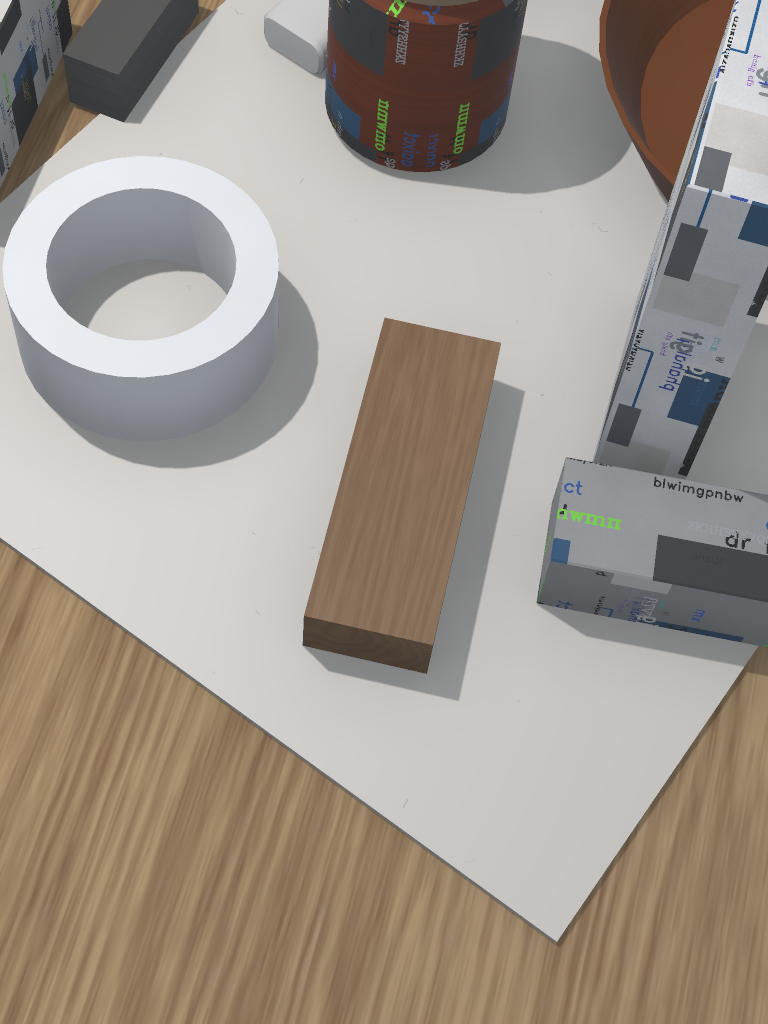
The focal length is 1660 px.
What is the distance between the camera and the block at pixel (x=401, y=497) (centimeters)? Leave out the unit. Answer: 64.7
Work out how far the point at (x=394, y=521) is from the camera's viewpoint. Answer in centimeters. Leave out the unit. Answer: 64.2
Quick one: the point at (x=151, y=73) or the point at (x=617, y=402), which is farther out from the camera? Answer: point at (x=151, y=73)
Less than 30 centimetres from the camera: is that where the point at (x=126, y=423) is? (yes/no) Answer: No
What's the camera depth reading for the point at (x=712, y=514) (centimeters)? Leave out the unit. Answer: 63.9
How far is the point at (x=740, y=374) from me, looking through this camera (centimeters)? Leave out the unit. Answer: 71.8
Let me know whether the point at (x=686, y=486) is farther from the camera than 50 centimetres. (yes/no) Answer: Yes
